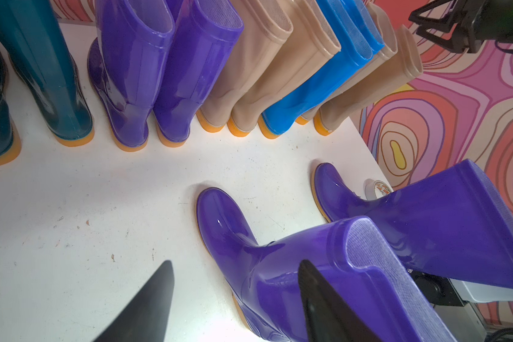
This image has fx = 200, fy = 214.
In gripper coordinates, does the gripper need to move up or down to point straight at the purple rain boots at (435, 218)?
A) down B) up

A)

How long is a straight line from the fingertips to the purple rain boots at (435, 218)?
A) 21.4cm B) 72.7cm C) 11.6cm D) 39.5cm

D)

